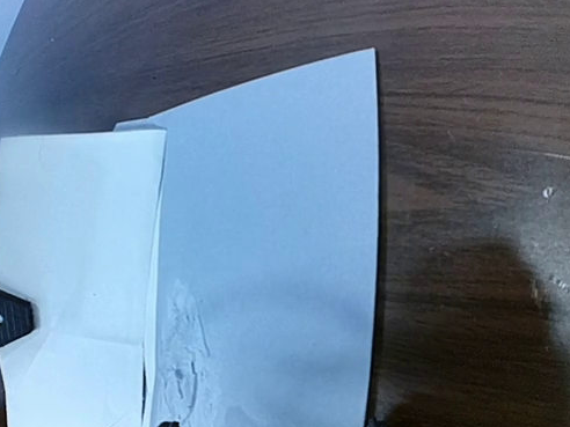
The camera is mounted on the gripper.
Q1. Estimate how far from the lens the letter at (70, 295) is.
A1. Depth: 15.7 cm.

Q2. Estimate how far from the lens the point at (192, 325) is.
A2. Depth: 13.1 cm.

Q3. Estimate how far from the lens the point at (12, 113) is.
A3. Depth: 32.9 cm.

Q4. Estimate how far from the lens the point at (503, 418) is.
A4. Depth: 7.6 cm.

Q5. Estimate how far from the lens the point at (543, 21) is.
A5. Depth: 8.7 cm.

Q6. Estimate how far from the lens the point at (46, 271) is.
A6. Depth: 15.7 cm.

